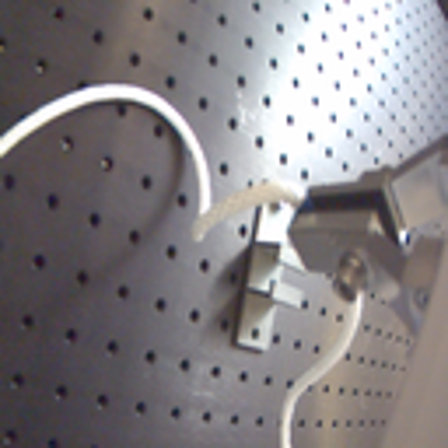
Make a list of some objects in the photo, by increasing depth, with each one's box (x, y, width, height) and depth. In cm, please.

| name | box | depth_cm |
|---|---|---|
| white cable | [0, 84, 210, 130] | 18.7 |
| metal bracket | [238, 206, 66, 144] | 24.8 |

